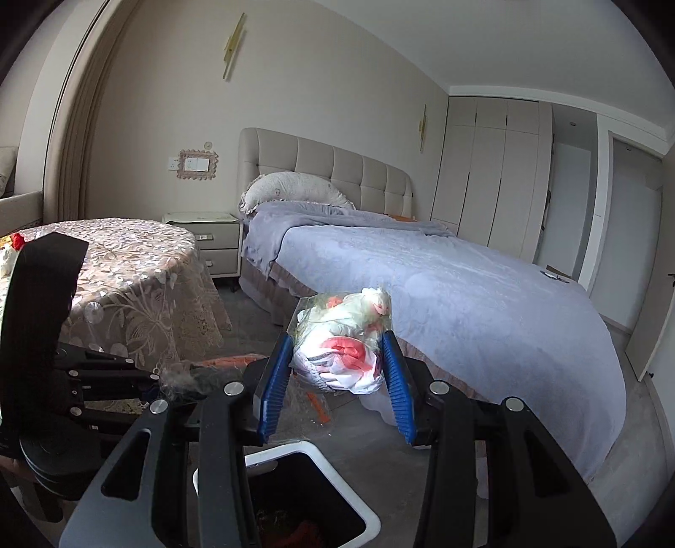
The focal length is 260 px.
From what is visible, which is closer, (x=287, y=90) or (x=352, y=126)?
(x=287, y=90)

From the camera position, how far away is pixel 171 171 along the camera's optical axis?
132.5 centimetres

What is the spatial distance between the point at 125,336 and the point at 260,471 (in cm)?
28.5

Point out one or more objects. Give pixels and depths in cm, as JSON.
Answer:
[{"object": "bed", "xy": [443, 287], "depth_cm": 61.5}, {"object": "white trash bin", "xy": [340, 489], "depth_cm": 28.2}, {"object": "cloth-covered round table", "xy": [139, 270], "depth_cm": 27.8}]

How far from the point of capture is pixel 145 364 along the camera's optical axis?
233mm

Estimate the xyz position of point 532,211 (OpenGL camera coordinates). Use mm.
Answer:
(2205, 747, -2249)

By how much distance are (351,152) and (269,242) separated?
1.362 m

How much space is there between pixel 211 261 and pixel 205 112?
1012 mm

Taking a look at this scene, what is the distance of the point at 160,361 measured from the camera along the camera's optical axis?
25.5cm

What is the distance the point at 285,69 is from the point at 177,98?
0.839 meters

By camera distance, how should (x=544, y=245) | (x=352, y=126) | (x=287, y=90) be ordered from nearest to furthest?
(x=287, y=90), (x=352, y=126), (x=544, y=245)

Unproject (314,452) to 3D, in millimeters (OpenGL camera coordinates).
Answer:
(-35, -275, -342)

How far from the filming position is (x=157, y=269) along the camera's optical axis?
0.293 meters

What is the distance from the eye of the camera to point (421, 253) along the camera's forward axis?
1008mm

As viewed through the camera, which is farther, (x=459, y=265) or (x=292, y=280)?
(x=292, y=280)

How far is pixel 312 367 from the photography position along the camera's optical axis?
9.6 centimetres

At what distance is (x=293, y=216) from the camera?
4.032 feet

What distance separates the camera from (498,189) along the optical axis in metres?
2.542
